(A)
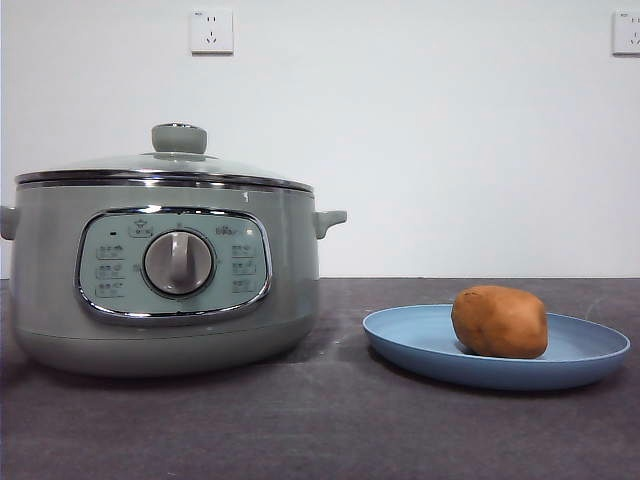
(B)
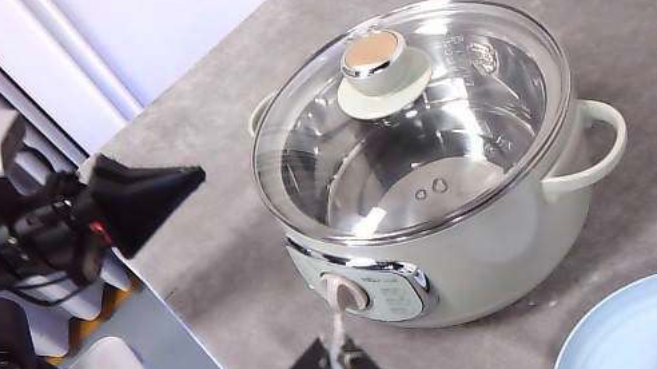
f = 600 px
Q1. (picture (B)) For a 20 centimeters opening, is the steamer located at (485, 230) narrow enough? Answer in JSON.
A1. {"estimate": false}

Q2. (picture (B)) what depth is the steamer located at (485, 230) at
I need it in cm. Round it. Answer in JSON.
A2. {"estimate_cm": 38}

